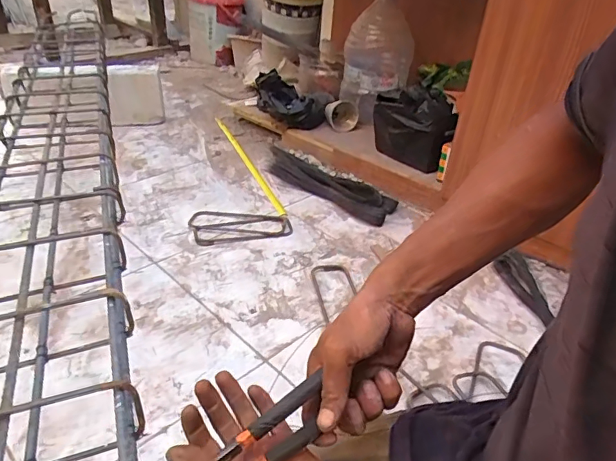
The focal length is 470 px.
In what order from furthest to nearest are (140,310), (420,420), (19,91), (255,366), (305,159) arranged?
(305,159)
(19,91)
(140,310)
(255,366)
(420,420)

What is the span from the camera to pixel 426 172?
142.0 cm

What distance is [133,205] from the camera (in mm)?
1328

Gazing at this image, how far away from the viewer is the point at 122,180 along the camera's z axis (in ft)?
4.723

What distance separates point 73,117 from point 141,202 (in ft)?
0.923

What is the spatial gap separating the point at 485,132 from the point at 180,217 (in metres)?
0.813

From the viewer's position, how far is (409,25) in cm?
171.4

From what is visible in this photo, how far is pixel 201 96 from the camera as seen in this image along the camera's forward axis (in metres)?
2.174

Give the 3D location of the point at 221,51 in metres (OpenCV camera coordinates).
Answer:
(-0.483, -1.001, 2.645)

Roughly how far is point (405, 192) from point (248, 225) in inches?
18.93

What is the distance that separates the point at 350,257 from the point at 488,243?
0.754 meters

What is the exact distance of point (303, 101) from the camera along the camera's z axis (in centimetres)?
168.8

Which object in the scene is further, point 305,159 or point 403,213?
point 305,159

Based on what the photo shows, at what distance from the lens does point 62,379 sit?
2.675 ft

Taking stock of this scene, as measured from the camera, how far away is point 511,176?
0.425m

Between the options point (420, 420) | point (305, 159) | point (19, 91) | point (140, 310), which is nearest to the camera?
point (420, 420)

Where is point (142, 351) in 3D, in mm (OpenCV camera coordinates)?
(-310, 227, 885)

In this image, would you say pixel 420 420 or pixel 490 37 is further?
pixel 490 37

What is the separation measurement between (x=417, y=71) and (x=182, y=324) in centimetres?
127.9

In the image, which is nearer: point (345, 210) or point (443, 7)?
point (345, 210)

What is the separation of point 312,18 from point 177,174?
112.2cm

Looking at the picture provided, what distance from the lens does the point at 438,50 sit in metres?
1.718

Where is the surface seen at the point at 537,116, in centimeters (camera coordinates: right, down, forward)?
(20.8, -10.3, 43.0)
